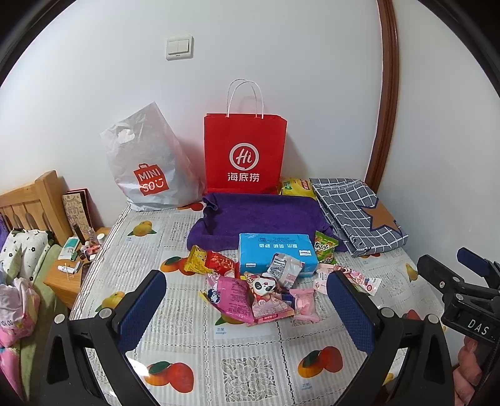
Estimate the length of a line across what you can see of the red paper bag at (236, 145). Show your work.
Real size ~ 22.6 cm
Endpoints: (204, 145), (284, 146)
Apparent size = sqrt((284 - 204)**2 + (146 - 145)**2) = 80 px
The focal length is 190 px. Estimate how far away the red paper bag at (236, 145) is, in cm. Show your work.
Depth = focal length * real size / apparent size = 190 * 22.6 / 80 = 53.7 cm
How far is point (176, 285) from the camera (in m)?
0.35
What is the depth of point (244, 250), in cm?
36.9
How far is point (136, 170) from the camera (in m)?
0.47
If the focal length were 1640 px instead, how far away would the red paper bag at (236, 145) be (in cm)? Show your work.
Depth = focal length * real size / apparent size = 1640 * 22.6 / 80 = 463.3 cm
